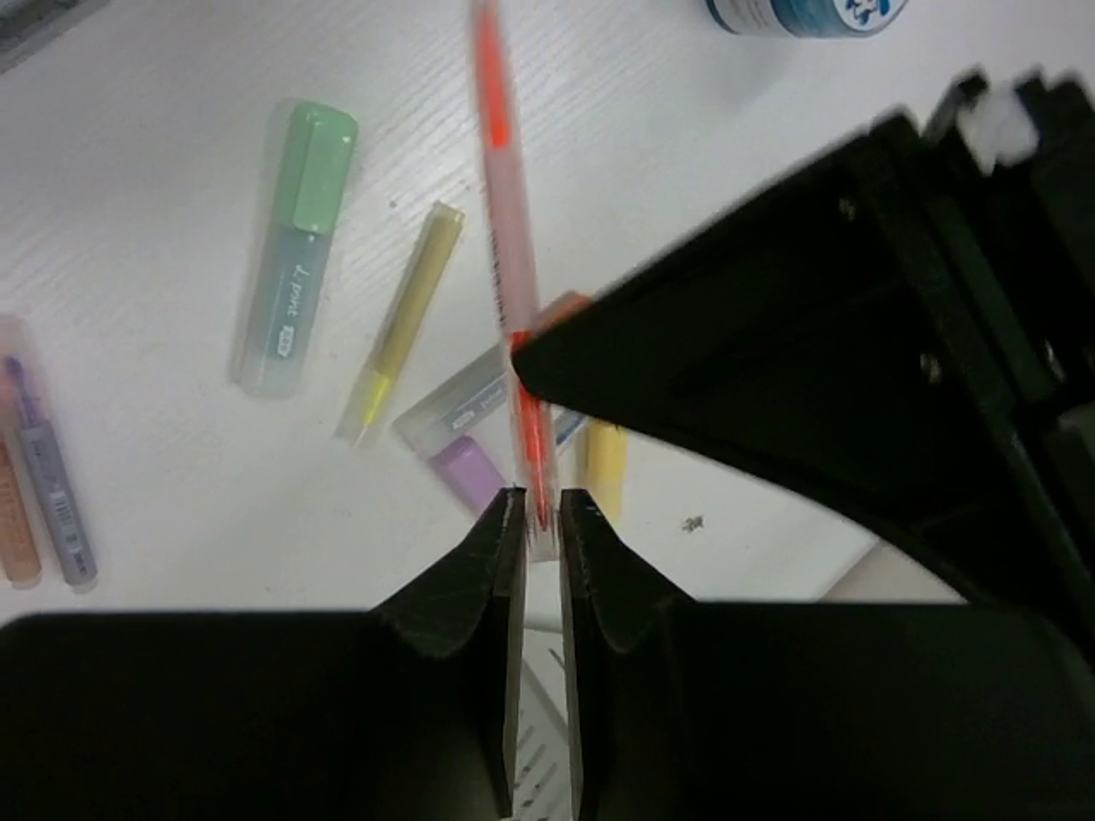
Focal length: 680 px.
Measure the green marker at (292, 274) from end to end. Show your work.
Real size ≈ 12.0 cm
Endpoints: (267, 398), (328, 108)
Apparent size = √((328 − 267)² + (398 − 108)²) = 296 px
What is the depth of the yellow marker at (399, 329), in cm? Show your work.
Real size ≈ 11.8 cm
Endpoints: (352, 440), (452, 208)
Apparent size = √((452 − 352)² + (440 − 208)²) = 253 px
Distance from the camera = focal length × real size ÷ apparent size = 680 × 11.8 ÷ 253 = 31.7 cm
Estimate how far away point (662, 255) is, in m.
0.127
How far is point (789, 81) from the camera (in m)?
0.364
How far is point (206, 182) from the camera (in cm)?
24.3
